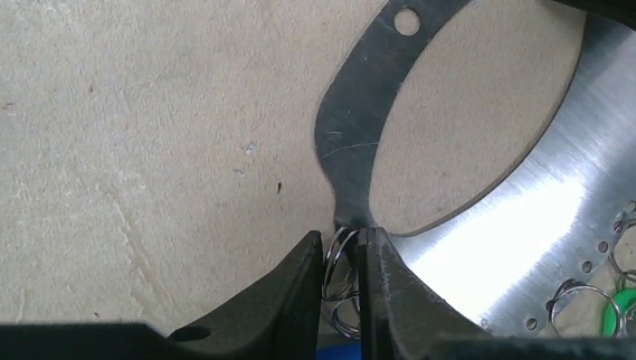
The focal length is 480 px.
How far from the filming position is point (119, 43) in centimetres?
14.3

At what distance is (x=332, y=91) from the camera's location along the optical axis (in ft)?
0.497

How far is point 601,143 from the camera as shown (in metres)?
0.164

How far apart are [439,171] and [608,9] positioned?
0.234 ft

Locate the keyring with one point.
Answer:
(495, 231)

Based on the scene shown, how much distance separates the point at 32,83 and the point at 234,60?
0.055 meters

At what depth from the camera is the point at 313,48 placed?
15.0cm

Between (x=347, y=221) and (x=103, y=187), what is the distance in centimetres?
7.3

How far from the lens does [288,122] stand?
151mm

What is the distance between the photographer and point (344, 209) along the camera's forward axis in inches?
6.11

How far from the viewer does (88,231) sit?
0.147 m

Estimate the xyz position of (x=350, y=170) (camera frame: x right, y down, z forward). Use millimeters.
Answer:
(11, -3, 155)

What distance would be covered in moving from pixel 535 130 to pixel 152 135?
12.6 cm

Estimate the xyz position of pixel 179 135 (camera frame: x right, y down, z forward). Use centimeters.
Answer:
(-4.1, -1.3, 14.7)

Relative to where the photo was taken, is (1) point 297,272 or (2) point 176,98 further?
(2) point 176,98

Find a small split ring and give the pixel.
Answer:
(342,270)

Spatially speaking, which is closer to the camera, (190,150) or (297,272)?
(297,272)

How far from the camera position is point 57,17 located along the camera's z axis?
141mm

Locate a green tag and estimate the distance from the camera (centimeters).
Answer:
(629, 306), 17.0 centimeters
